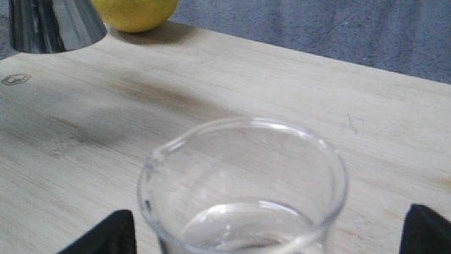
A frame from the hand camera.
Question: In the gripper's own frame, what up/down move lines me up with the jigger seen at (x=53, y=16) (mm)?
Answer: 51 up

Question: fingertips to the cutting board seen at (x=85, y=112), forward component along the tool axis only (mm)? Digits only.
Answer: 124

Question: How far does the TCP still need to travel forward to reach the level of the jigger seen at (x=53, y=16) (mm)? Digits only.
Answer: 92

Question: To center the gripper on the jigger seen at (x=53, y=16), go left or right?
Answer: left

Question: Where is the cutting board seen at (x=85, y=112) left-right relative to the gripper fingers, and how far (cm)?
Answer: 10.4 to the left

